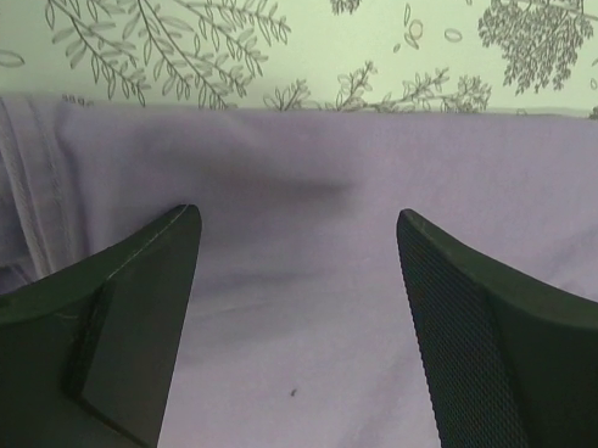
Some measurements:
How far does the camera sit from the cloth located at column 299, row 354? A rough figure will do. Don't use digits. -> One hundred eighty-five millimetres
